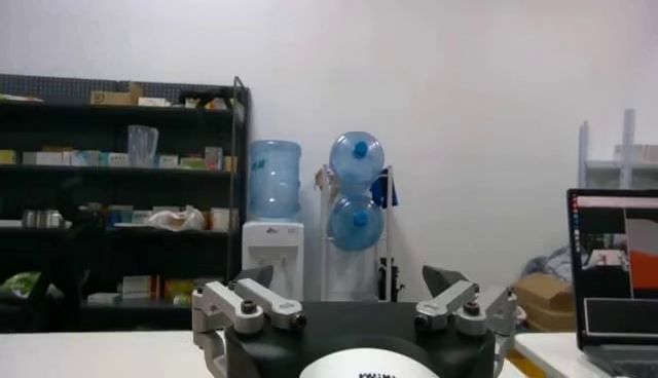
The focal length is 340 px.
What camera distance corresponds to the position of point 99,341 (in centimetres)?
55.3

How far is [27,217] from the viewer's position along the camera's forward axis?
1636mm

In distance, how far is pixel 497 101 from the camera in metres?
2.125

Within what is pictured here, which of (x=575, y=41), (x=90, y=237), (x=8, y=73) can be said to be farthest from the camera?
(x=575, y=41)

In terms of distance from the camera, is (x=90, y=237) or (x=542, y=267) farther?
(x=542, y=267)

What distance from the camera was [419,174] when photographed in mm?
2091

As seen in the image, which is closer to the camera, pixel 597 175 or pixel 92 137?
pixel 92 137

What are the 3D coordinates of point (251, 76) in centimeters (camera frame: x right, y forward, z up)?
(-48.0, 200.5, 69.3)

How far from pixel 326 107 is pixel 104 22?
137.2cm

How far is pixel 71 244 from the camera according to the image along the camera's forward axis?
117.1cm

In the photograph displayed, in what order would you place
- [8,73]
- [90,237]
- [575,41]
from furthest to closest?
[575,41] → [8,73] → [90,237]

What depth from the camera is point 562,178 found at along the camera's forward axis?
2168 millimetres

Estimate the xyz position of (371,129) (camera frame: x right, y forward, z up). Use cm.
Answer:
(24.1, 206.6, 38.6)

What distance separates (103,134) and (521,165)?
8.285 feet

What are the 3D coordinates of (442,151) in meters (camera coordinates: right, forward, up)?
(0.686, 2.101, 0.259)

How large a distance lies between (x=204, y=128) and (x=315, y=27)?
89.9 centimetres

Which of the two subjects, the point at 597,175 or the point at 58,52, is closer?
the point at 58,52

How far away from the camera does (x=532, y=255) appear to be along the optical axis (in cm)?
215.5

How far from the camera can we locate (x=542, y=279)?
6.437 ft

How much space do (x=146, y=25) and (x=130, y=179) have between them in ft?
2.971

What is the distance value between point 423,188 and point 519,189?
636 millimetres

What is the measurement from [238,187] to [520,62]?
1.924 m

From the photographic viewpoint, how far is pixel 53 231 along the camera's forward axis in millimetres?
1618
